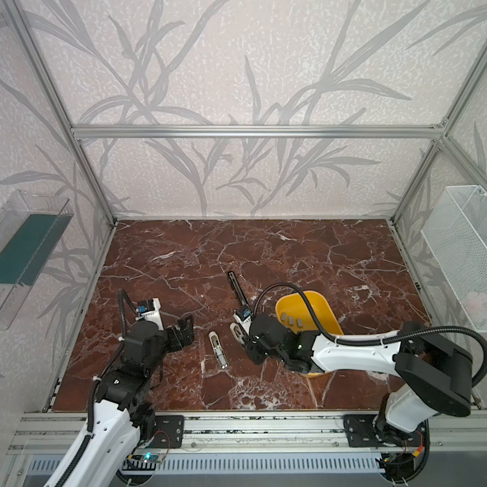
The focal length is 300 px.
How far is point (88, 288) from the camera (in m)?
1.083
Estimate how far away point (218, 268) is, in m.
1.084
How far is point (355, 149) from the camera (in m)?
1.051
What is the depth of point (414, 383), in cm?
45.6
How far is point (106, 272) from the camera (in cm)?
107.2
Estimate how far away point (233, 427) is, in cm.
77.2
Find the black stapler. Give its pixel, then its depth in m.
(234, 282), 1.017 m
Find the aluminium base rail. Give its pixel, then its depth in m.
(30, 433), 0.767 m
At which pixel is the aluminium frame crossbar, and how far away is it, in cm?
(78, 131), 95.1 cm
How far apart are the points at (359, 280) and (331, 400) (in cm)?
42.4
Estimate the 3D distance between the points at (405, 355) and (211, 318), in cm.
61.2
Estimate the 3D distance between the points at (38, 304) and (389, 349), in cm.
89.0
